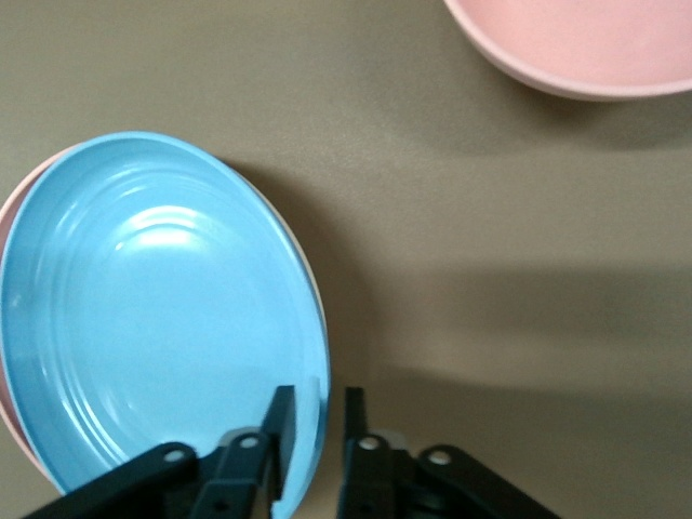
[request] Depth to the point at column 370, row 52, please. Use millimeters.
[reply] 200
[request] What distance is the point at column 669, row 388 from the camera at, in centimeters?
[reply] 18.0
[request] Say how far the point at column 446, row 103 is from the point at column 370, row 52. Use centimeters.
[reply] 4.4
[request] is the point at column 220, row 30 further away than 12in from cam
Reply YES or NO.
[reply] NO
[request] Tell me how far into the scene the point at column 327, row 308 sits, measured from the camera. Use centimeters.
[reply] 21.7
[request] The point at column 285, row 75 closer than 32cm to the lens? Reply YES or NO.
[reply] YES
